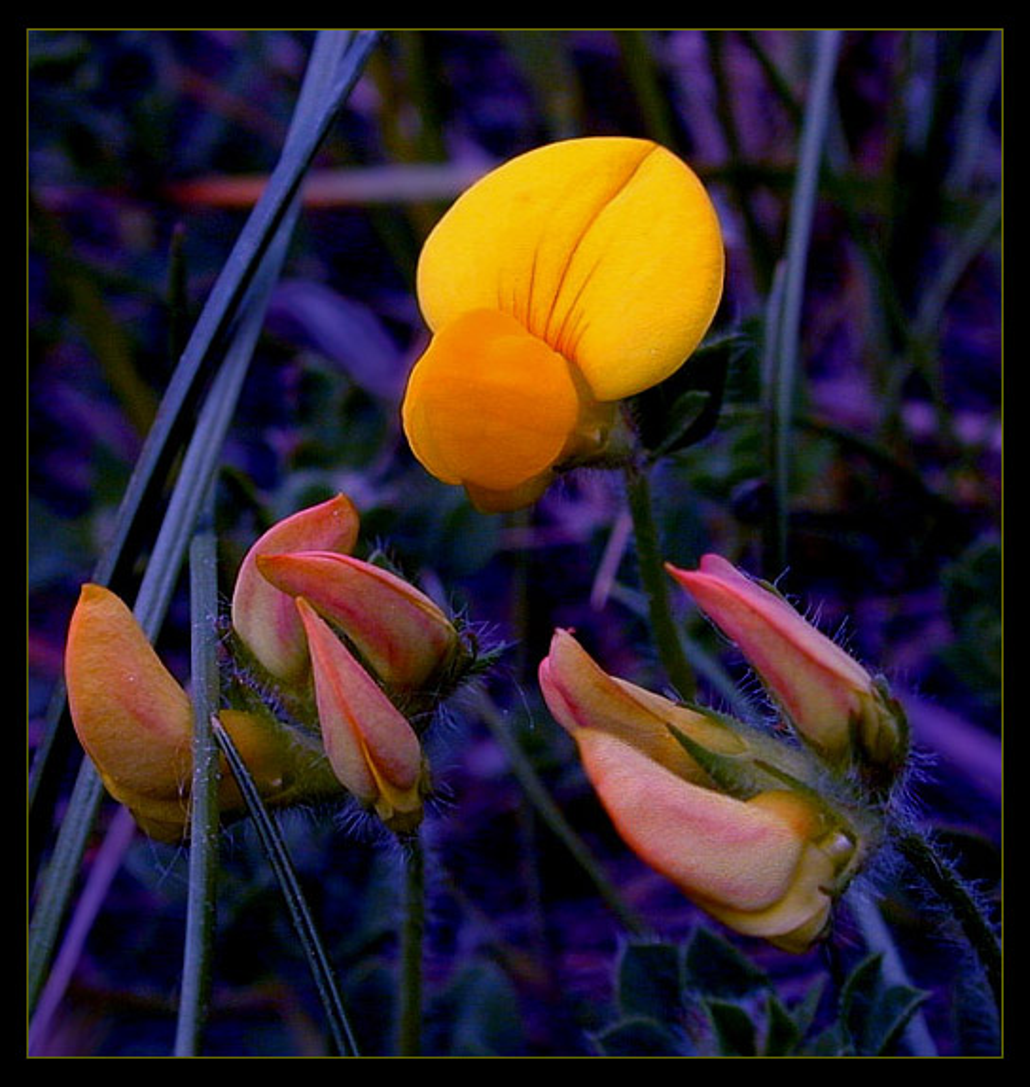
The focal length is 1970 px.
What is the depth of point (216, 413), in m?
0.090
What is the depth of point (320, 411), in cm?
12.6
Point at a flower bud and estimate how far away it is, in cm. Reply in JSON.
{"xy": [699, 809], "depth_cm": 7.1}
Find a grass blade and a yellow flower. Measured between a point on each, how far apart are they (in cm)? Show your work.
Grass blade: at (203, 442), depth ≈ 8.9 cm
Yellow flower: at (555, 311), depth ≈ 8.2 cm
Offset in the image plane ≈ 1.7 cm
Depth offset = 8.9 - 8.2 = 0.7 cm
Straight-line distance = √(offset in the image plane² + depth offset²) = √(1.7² + 0.7²) = 1.8 cm
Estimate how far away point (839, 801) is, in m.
0.076
